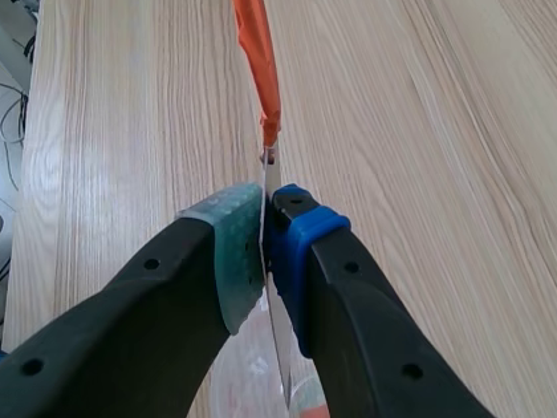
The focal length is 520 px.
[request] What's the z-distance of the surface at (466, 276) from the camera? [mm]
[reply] 351 mm
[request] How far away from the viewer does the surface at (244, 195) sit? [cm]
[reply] 11.6 cm
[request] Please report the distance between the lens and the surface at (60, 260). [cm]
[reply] 41.1 cm
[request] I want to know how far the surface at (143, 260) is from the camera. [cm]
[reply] 9.1 cm
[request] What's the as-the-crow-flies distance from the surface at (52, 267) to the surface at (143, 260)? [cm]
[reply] 35.3 cm
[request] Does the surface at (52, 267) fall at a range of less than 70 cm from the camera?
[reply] yes
